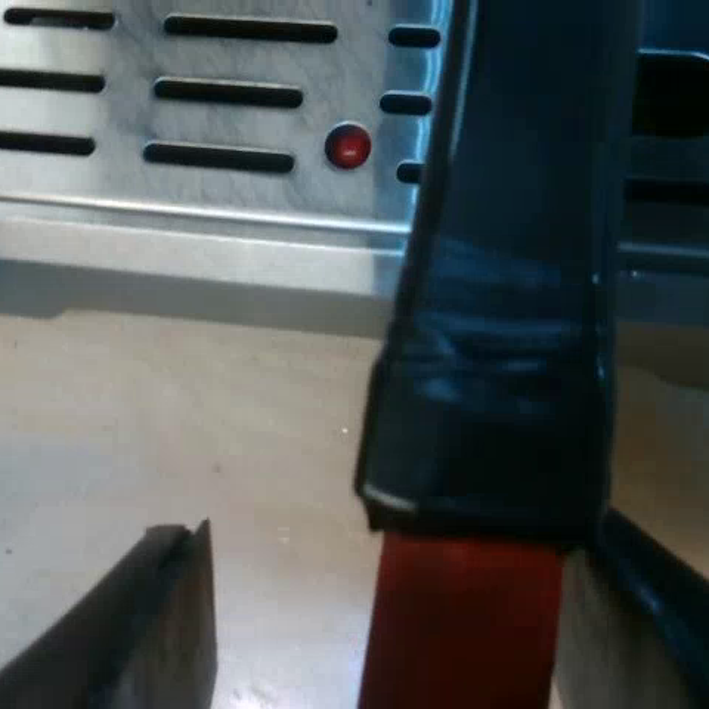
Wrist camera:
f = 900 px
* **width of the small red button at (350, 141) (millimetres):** 11
